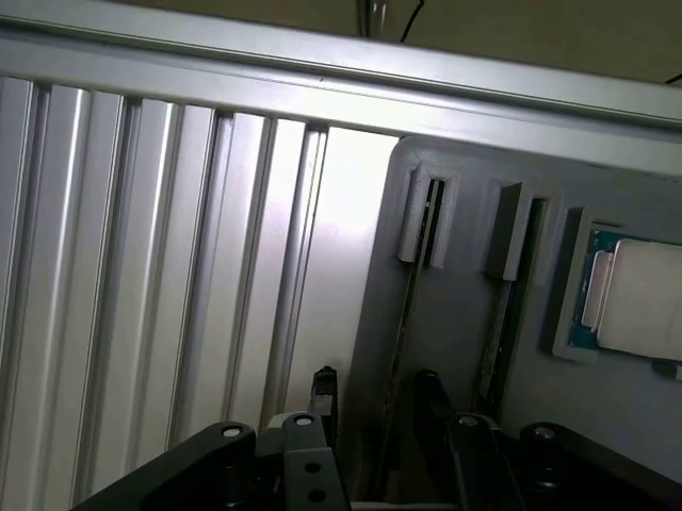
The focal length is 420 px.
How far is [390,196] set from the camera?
16.8 cm

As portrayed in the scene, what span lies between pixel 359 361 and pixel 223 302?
0.062m

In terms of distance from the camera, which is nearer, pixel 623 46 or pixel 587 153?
pixel 587 153

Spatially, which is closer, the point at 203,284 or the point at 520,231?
the point at 520,231

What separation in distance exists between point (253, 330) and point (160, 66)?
0.117 m

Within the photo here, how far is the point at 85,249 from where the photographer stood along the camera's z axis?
0.179 metres

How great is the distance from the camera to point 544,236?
14.8 centimetres

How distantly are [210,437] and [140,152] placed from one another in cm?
13.0

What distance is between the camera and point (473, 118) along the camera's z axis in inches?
6.72

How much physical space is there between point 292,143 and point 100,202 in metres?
0.086

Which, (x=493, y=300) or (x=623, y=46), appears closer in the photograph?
(x=493, y=300)

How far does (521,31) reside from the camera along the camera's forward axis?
0.999 meters

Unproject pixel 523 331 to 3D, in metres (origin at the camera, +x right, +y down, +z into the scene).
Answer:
(0.073, 0.029, 0.167)

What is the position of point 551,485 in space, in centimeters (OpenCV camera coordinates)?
(4.7, 5.1, 9.3)

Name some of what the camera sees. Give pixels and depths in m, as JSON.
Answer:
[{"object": "ram", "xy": [404, 325], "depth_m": 0.167}, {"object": "ribbed aluminium table", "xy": [140, 277], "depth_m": 0.179}, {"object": "raised grey post", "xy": [415, 221], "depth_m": 0.154}, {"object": "grey moulded plastic tray", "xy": [453, 352], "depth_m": 0.169}, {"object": "square silver processor chip", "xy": [645, 299], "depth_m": 0.152}]

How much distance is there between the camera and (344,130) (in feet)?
0.568

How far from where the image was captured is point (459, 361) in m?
0.169

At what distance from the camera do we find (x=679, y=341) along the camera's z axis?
0.153m
